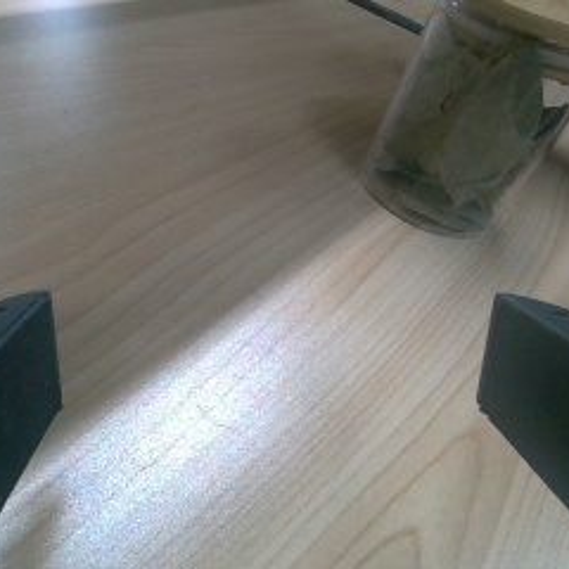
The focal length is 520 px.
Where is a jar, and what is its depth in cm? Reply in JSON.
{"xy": [463, 131], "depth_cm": 18.7}
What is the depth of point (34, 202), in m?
0.176
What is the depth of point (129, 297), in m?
0.156
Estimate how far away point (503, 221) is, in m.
0.232
